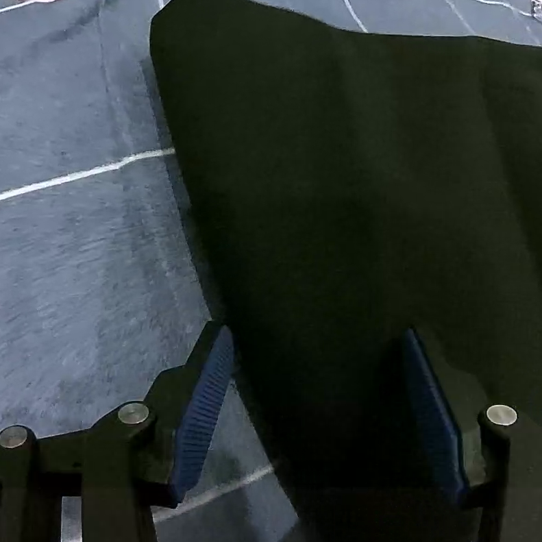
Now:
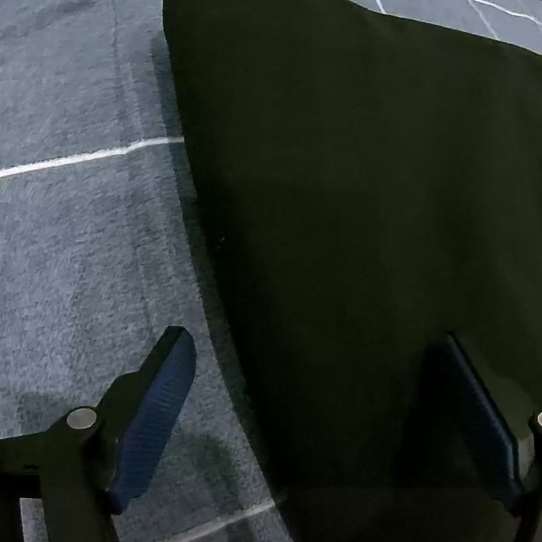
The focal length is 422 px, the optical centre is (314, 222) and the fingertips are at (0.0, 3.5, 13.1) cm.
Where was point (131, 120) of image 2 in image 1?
[123, 137]
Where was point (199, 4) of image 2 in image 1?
[181, 29]
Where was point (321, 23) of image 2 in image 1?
[297, 40]
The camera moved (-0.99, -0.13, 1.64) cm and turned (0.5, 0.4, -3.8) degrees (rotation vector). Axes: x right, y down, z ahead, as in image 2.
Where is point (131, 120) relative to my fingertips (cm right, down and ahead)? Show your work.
Same point in image 1: (123, 137)
Lens distortion: too large to triangulate
Depth by eye ~ 14.3 cm
Right of the camera ~ -6.8 cm
Down from the camera ~ -3.8 cm
From the fingertips = (right, down, depth) - fingertips = (-6.8, -3.8, 14.3) - (0.0, 3.5, 13.1) = (-6.8, -7.3, 1.2) cm
Between the fingers? no
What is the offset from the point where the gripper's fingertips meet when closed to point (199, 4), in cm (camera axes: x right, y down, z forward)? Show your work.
Same point in image 1: (181, 29)
Lens distortion: noticeable, but triangulation still works here
Corrected for the turn = (181, 29) rotated by (-0.5, -0.4, 3.8) degrees = (191, 25)
Parallax in y = 25 - 4 = 21 px
Pixels from centre = 25 - 222 = -197 px
Depth = (focal length * move down - pixels from centre * move ahead) / parallax = (422 * (-0.13) - (-197) * 1.64) / 21 = (-54.86 - (-323.08)) / 21 = 268.22 / 21 = 12.8 cm
Right of the camera ~ -4.0 cm
Down from the camera ~ -7.6 cm
From the fingertips = (right, down, depth) - fingertips = (-4.0, -7.6, 12.8) - (0.0, 3.5, 13.1) = (-4.0, -11.1, -0.3) cm
Between the fingers? no
